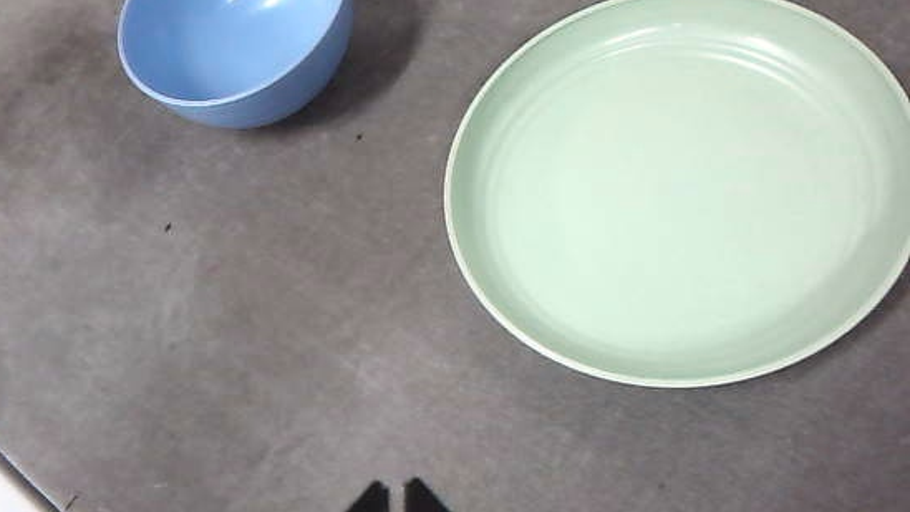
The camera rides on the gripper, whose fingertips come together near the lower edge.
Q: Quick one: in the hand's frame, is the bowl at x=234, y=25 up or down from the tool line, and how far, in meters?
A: 0.077 m up
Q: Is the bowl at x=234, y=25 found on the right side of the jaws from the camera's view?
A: No
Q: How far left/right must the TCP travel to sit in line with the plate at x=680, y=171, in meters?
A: 0.135 m right
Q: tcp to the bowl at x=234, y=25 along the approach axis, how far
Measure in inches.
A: 15.4 in
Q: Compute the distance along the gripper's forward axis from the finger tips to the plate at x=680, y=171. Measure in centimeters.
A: 25.1 cm
